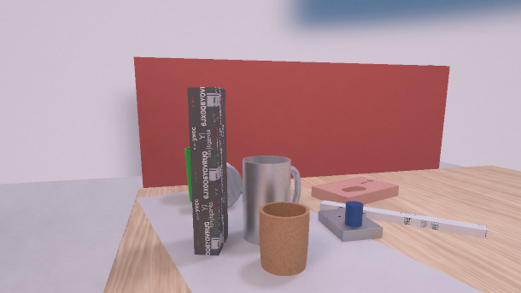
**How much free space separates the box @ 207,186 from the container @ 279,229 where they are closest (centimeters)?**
5 cm.

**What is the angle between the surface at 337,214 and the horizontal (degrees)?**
0°.

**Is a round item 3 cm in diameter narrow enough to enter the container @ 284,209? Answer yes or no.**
Yes.

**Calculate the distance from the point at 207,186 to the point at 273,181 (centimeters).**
9 cm.

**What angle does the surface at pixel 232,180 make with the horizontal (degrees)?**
90°.

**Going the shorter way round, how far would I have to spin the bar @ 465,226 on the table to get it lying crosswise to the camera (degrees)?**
30°.

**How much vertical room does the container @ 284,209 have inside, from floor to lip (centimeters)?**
6 cm.

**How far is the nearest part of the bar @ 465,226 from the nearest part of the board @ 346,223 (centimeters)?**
1 cm.

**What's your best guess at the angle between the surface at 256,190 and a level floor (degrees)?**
90°.

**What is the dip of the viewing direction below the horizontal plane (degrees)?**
8°.

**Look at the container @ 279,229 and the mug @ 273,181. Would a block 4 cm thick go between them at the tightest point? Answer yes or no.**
No.

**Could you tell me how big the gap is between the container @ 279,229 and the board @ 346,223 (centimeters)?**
8 cm.

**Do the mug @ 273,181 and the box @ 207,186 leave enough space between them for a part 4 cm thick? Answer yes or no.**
No.

